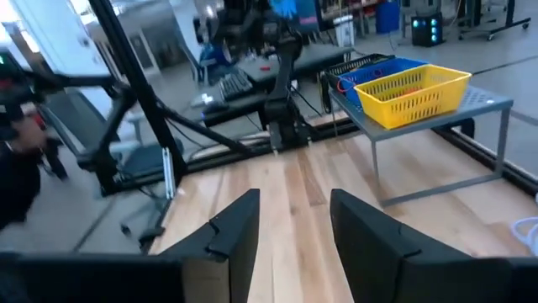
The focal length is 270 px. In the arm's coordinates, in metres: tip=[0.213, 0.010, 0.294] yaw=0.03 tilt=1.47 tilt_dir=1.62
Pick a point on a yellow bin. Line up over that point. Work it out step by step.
Yellow bin: at (419, 93)
Spot straight below the gripper: below the image
Error right in the image ≈ 0.208 m
Error up in the image ≈ 0.336 m
Image right, in the arm's axes = (cos(yaw), sin(yaw)) = (cos(0.03), sin(0.03)) = (1.000, 0.030)
Image up, in the arm's axes = (-sin(yaw), cos(yaw)) = (-0.030, 1.000)
Move = error right × image right + error up × image up = 0.208 × (1.000, 0.030) + 0.336 × (-0.030, 1.000) = (0.198, 0.342) m
Goal = tip + move = (0.213, 0.010) + (0.198, 0.342) = (0.411, 0.352) m
Length of the move = √(0.198² + 0.342²) = 0.395 m
Lined up before the move (within 0.02 m)? 0.395 ≥ 0.02, so no
